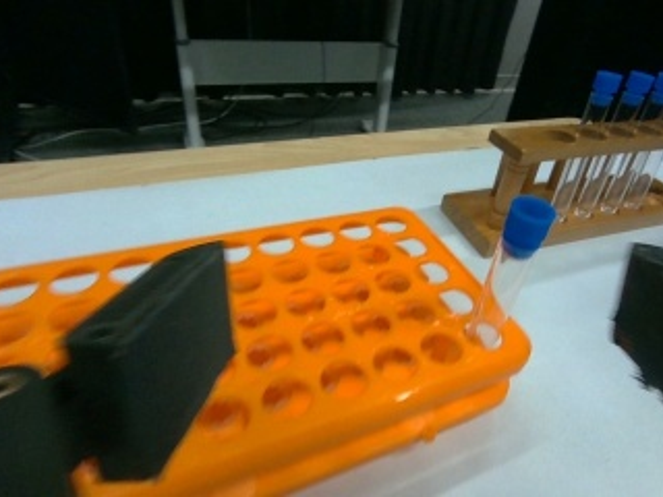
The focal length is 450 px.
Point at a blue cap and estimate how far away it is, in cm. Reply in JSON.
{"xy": [531, 214], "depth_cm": 15.7}
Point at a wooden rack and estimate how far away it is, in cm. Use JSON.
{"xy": [531, 145], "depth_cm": 28.5}
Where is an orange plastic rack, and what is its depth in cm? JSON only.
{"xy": [357, 371], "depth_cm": 17.8}
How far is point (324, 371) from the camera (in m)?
0.175
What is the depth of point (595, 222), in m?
0.364
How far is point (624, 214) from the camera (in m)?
0.381
